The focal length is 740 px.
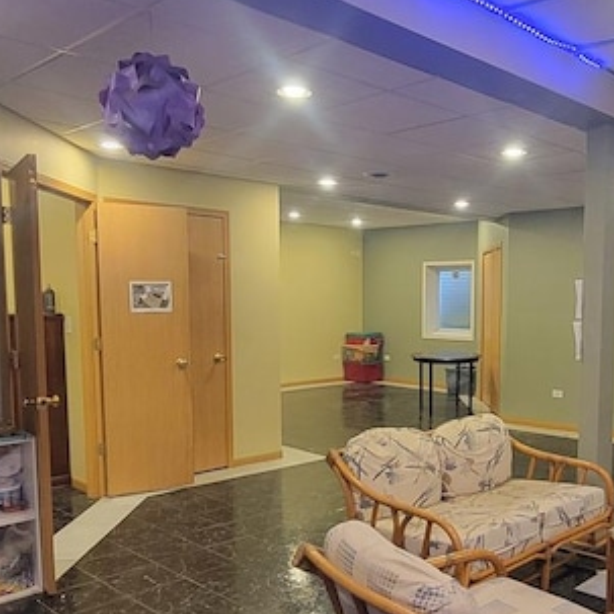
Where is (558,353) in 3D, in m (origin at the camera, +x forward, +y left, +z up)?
(7.90, -2.81, -0.52)

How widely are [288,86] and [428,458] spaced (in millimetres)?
1945

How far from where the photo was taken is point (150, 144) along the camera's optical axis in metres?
2.47

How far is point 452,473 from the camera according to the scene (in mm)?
3650

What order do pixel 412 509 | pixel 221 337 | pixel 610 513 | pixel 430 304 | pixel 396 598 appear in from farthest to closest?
pixel 430 304 > pixel 221 337 > pixel 610 513 > pixel 412 509 > pixel 396 598

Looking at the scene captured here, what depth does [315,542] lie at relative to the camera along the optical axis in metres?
4.33

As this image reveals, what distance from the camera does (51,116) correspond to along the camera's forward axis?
4454 mm

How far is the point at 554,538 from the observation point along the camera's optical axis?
130 inches

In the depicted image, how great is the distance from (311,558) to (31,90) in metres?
2.94

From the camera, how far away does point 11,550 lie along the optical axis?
12.6 ft

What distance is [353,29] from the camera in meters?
2.57

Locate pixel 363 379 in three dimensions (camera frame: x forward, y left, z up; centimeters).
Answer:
(1159, -93, -117)

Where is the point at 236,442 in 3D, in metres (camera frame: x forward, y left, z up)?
(6.39, 0.58, -1.18)

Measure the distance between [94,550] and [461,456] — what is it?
223 cm

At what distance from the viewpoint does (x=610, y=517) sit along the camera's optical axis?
3.58m

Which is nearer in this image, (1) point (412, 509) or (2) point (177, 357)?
(1) point (412, 509)

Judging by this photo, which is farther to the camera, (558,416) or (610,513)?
(558,416)

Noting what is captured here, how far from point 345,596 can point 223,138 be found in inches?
138

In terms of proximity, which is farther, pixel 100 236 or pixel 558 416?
pixel 558 416

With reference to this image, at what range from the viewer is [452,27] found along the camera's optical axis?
2.74 meters

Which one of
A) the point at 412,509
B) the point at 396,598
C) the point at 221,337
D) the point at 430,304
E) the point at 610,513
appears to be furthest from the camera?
the point at 430,304

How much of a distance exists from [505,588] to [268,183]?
15.5 ft

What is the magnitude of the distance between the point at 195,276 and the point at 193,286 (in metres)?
0.08
